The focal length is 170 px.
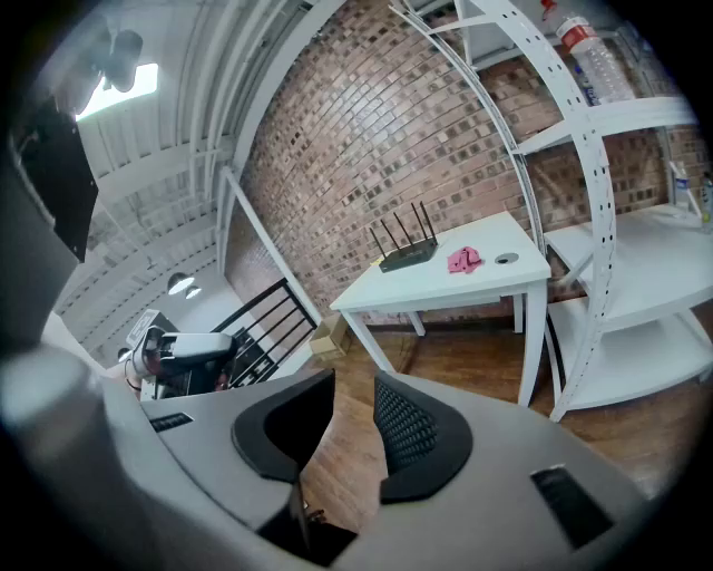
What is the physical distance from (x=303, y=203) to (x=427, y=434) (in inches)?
64.78

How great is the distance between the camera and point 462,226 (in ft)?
2.61

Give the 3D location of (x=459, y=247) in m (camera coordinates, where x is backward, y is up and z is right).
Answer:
(-0.605, 0.154, 0.412)

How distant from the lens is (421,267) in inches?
25.34

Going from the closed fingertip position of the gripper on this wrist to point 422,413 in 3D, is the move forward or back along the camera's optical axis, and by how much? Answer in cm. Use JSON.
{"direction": "back", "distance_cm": 4.7}

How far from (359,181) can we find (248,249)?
250.0 cm

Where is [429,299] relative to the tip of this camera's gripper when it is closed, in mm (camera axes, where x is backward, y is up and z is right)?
(-437, 5, 254)

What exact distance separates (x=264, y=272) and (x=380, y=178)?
251.9 cm

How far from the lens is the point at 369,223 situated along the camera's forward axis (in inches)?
45.61

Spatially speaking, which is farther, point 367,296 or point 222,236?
point 222,236

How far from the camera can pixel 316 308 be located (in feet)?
7.68

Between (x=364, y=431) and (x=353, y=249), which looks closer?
(x=364, y=431)

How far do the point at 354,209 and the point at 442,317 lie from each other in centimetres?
107.3

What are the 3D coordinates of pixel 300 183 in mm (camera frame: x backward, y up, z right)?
(-1286, 883, -489)

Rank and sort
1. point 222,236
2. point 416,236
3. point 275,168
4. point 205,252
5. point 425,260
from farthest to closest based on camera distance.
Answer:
point 205,252 → point 222,236 → point 275,168 → point 416,236 → point 425,260

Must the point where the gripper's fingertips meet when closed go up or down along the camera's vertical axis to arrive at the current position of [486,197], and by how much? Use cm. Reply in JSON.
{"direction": "up", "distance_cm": 49.8}

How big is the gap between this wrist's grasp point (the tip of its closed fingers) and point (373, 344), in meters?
0.86

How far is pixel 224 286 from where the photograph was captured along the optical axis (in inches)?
165.44

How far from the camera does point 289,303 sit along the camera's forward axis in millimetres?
2222

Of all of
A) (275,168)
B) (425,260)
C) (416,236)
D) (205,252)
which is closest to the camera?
(425,260)

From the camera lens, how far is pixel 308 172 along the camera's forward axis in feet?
3.88

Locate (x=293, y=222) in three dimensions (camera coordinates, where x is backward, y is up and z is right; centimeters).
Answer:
(-161.6, 64.9, -65.2)

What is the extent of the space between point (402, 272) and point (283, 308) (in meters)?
2.03

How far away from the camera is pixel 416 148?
726mm

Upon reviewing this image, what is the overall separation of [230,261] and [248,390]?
5.08m

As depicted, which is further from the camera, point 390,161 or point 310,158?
point 310,158

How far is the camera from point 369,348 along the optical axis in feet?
3.02
